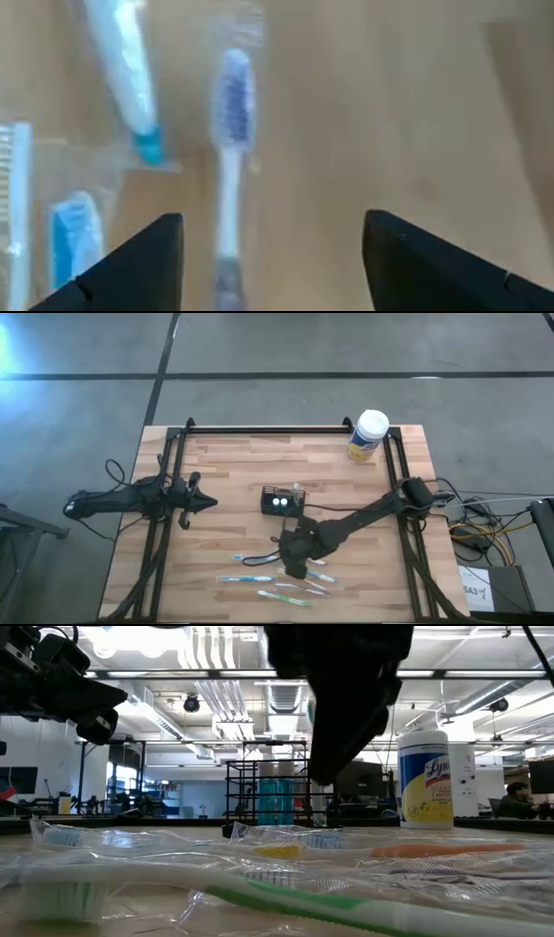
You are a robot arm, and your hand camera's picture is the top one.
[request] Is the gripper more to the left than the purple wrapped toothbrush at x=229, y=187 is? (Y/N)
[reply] N
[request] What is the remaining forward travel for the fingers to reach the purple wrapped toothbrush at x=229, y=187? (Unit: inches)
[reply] 2.2
